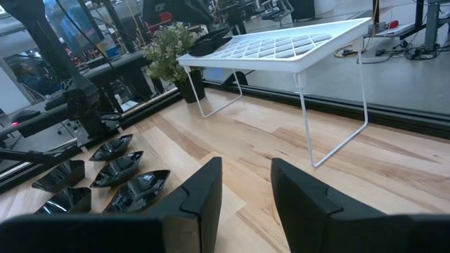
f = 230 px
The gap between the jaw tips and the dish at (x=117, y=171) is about 39.9 centimetres.
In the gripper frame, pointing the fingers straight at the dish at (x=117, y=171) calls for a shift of 21.8 centimetres left and 17.8 centimetres down.
